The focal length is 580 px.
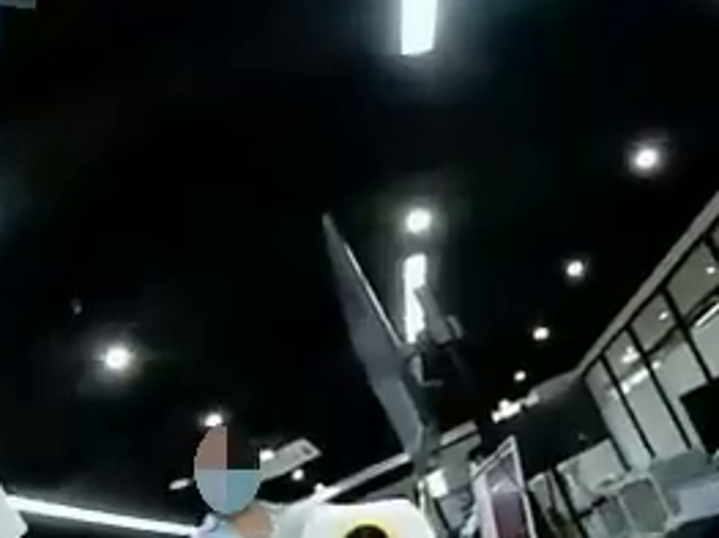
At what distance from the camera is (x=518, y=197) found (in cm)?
354.5

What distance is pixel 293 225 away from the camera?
3.154 meters

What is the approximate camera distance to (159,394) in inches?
153.29

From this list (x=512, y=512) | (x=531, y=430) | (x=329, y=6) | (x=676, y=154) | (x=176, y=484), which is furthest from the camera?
(x=176, y=484)

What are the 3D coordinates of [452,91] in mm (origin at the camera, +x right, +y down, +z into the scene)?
(394, -874, 2704)

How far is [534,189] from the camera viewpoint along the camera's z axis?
3.518 metres

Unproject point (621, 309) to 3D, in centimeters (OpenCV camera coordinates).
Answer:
(238.9, 31.9, 491.3)

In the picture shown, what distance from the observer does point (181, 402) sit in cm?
406.3

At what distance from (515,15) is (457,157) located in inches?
36.09

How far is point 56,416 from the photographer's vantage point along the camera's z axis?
3.611 metres

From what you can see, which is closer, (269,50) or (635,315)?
(269,50)

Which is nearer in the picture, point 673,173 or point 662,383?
point 673,173

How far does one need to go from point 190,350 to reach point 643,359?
3.776m

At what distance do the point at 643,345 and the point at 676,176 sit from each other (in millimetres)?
1741

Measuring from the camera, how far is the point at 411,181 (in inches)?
124.22

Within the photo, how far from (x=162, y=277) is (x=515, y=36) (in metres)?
2.142

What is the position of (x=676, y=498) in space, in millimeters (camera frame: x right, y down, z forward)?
(1674, 1190, 2549)

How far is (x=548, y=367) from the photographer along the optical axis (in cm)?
518.2

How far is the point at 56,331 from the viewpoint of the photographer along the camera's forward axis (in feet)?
10.050

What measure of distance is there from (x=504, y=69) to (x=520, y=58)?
0.096 metres

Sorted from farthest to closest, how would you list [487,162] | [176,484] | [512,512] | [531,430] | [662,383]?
[176,484] > [662,383] > [487,162] > [531,430] > [512,512]

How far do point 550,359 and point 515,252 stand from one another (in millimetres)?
1622

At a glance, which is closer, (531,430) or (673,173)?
(531,430)
